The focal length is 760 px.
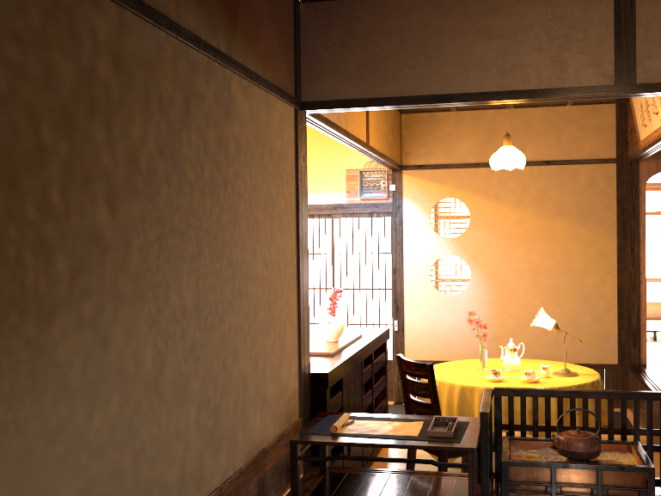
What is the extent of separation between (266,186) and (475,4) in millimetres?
1498

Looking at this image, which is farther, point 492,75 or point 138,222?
point 492,75

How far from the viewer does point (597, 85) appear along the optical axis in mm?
3859

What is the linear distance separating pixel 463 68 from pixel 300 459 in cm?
217

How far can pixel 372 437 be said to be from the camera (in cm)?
363

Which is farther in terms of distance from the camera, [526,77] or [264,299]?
[526,77]

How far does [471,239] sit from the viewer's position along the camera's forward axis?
25.7 feet

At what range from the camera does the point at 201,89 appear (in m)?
2.91

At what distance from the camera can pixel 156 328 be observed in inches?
99.3

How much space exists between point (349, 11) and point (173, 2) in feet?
5.48

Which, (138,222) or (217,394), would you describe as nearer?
(138,222)

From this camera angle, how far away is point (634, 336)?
7.48m

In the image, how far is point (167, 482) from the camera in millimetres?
2587

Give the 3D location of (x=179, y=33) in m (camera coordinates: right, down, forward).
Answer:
(-0.53, -0.75, 2.69)

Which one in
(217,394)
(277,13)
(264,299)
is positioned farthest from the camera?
(277,13)

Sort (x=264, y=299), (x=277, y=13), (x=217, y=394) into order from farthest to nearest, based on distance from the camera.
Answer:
1. (x=277, y=13)
2. (x=264, y=299)
3. (x=217, y=394)

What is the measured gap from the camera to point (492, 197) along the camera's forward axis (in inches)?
307

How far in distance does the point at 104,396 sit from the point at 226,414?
0.98 m

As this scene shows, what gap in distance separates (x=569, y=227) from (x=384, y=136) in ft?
7.12

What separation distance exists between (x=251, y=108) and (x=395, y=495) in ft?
6.63

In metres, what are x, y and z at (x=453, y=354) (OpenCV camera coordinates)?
(1.28, 1.11, 7.91)

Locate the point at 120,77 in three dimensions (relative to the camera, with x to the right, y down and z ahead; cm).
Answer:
(-63, -51, 232)

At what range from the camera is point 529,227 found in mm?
7706
